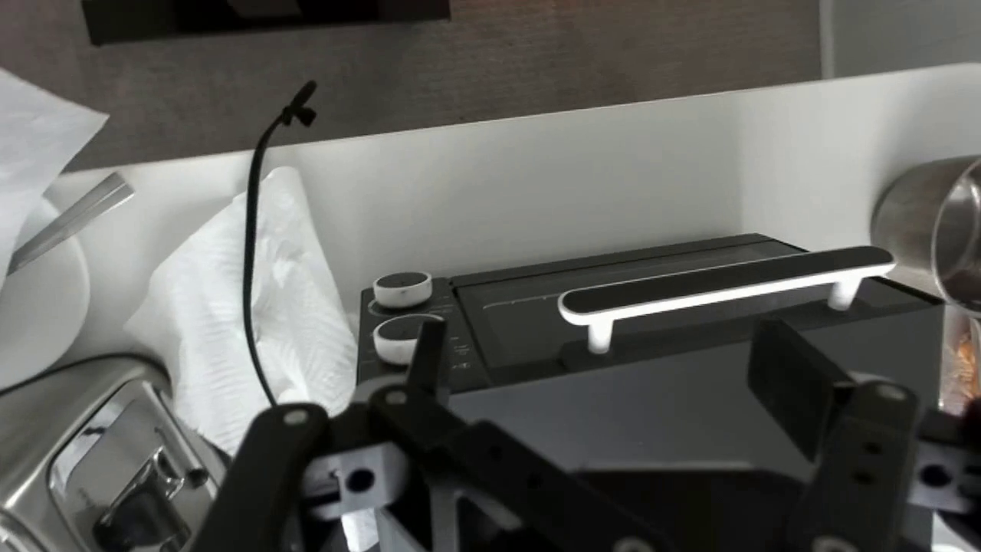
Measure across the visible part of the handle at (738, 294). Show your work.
Physical span: about 19.3 cm
Endpoints: (573, 324), (892, 267)
Span in pixels = sqrt((892 - 573)^2 + (324 - 267)^2) = 324 px
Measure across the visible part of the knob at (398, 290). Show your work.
Physical span: about 4.2 cm
Endpoints: (373, 290), (431, 290)
Span in pixels = 431 - 373 = 58 px
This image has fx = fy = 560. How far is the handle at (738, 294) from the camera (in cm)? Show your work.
Depth = focal length * physical span / span in pixels = 560 * 19.3 / 324 = 33.4 cm
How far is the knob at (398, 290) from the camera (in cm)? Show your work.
Depth = focal length * physical span / span in pixels = 560 * 4.2 / 58 = 40.6 cm
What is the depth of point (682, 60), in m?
1.333
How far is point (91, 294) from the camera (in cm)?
43.6
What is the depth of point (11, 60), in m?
1.056
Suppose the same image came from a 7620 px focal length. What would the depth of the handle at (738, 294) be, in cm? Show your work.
Depth = focal length * physical span / span in pixels = 7620 * 19.3 / 324 = 453.9 cm
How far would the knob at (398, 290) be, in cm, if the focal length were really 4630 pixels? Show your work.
Depth = focal length * physical span / span in pixels = 4630 * 4.2 / 58 = 335.3 cm
